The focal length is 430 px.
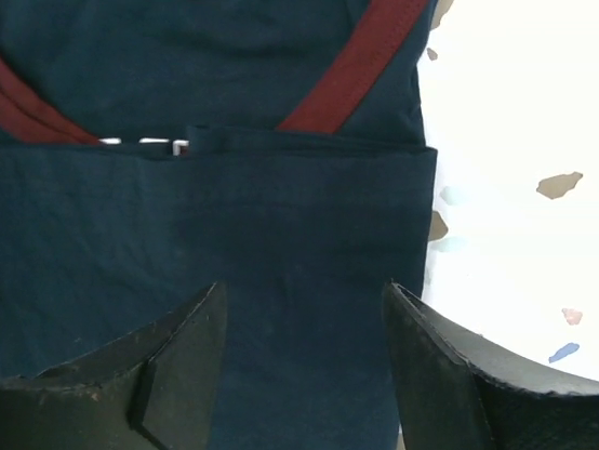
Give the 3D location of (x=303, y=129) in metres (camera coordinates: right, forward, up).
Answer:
(0.002, 0.206, 0.046)

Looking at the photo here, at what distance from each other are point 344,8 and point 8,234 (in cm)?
22.1

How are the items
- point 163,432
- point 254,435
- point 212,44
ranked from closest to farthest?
point 163,432 < point 212,44 < point 254,435

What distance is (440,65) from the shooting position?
0.195 meters

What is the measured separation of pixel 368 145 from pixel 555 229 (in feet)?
0.319

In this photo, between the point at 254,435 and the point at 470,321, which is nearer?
the point at 470,321

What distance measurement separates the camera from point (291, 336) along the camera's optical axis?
22.1 centimetres

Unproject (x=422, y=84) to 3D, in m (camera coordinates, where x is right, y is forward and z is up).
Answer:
(0.057, 0.199, 0.065)

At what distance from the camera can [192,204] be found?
215 mm

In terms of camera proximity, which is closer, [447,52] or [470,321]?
[447,52]

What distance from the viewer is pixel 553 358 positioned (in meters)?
0.209

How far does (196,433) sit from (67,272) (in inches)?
7.06

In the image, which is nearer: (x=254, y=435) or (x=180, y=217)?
(x=180, y=217)

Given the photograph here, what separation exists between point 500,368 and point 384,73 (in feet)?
0.496

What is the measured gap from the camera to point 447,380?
0.256ft

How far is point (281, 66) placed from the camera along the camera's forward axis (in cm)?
20.6

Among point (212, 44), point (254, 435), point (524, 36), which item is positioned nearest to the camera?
point (524, 36)

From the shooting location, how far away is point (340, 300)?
214mm

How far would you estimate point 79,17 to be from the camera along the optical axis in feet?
0.736

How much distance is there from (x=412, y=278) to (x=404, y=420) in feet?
0.341

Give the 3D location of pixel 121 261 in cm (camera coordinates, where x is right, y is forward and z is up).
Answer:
(-9.8, 23.4, -2.0)

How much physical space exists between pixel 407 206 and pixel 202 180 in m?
0.100

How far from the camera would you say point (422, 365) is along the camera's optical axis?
0.308ft
